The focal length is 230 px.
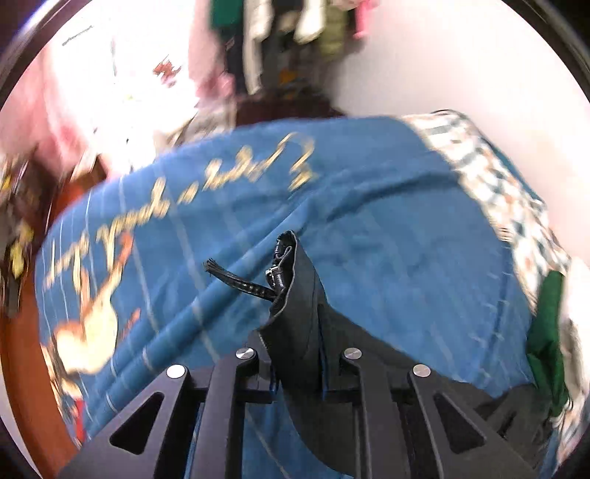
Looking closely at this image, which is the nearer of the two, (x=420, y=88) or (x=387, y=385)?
(x=387, y=385)

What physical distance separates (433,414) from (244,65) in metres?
1.281

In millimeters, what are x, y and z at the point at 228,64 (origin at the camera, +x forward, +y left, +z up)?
(804, 334, 922)

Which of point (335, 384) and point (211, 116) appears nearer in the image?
point (335, 384)

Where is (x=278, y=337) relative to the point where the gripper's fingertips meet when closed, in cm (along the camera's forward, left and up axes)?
(-5.7, 0.6, 0.5)

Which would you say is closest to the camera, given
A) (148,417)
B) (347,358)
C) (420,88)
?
(148,417)

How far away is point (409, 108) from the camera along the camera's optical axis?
978 mm

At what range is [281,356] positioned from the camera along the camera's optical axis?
0.238 feet

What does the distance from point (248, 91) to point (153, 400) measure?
1.306m

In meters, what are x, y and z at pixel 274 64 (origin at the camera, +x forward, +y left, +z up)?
(0.907, 0.117, 0.998)

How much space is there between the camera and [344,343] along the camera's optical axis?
0.079m

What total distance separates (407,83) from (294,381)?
142.2cm

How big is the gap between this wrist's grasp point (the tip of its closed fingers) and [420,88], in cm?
133.9

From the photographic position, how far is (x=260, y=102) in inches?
42.48

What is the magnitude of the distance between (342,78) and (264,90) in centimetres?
63.3

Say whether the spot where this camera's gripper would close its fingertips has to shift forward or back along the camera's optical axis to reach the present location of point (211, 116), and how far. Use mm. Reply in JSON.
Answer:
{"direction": "forward", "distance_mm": 724}

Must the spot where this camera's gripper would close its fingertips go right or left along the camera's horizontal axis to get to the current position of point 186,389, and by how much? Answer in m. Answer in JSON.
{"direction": "left", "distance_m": 0.034}

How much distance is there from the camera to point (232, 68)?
82.8 cm

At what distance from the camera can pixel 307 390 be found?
0.072 meters

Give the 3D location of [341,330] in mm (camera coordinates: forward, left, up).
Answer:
(86, -18, -32)

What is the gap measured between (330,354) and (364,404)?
0.085ft

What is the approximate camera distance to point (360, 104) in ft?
4.080

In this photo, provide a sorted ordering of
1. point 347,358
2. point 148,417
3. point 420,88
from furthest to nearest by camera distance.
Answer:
point 420,88
point 347,358
point 148,417

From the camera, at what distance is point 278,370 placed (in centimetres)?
7.2

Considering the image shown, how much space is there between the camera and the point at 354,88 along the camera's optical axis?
121.1 centimetres

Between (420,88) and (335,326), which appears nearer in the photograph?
(335,326)
